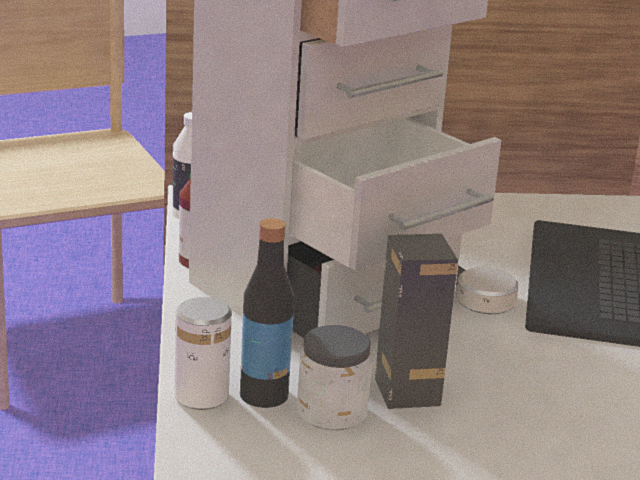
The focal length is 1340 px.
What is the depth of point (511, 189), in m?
2.42
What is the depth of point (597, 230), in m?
2.12
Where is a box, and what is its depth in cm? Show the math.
Location: (415, 320)
Endpoints: (408, 407), (424, 234)
Size in pixels = sqrt((424 - 408)^2 + (407 - 234)^2) = 174 px
Real size ≈ 21.2 cm
Depth = focal length * real size / size in pixels = 1340 * 21.2 / 174 = 163.3 cm
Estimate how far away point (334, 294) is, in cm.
170.1
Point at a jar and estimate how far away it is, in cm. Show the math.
Location: (334, 377)
Endpoints: (331, 429), (338, 325)
Size in pixels = sqrt((338 - 331)^2 + (429 - 325)^2) = 104 px
Real size ≈ 12.4 cm
Depth = focal length * real size / size in pixels = 1340 * 12.4 / 104 = 159.8 cm
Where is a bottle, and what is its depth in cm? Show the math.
Location: (267, 323)
Endpoints: (264, 407), (272, 218)
Size in pixels = sqrt((272 - 264)^2 + (407 - 218)^2) = 189 px
Real size ≈ 23.6 cm
Depth = focal length * real size / size in pixels = 1340 * 23.6 / 189 = 167.3 cm
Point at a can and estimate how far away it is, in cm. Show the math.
Location: (202, 352)
Endpoints: (202, 409), (203, 297)
Size in pixels = sqrt((203 - 202)^2 + (409 - 297)^2) = 112 px
Real size ≈ 13.3 cm
Depth = focal length * real size / size in pixels = 1340 * 13.3 / 112 = 159.1 cm
